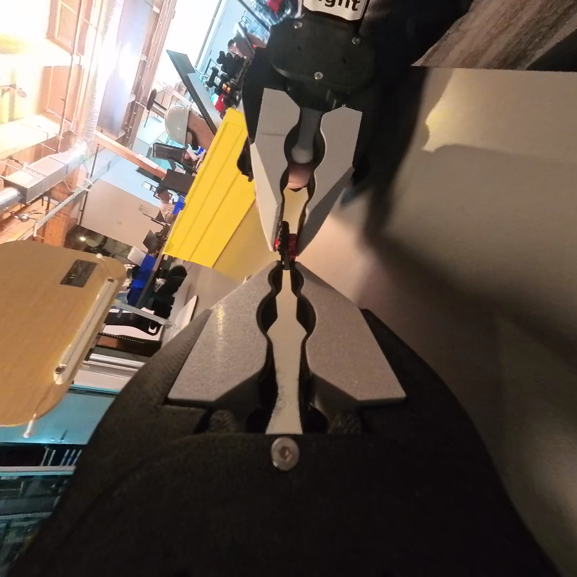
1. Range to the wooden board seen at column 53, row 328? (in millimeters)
438 millimeters.
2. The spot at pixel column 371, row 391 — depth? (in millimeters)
67 millimeters.
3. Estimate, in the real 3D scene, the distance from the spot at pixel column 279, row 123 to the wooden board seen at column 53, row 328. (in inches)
21.2 inches.
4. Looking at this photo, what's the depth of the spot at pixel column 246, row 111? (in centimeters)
15.0 centimeters.
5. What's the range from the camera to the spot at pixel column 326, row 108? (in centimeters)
17.1 centimeters.
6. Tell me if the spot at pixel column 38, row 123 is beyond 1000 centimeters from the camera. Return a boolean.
False
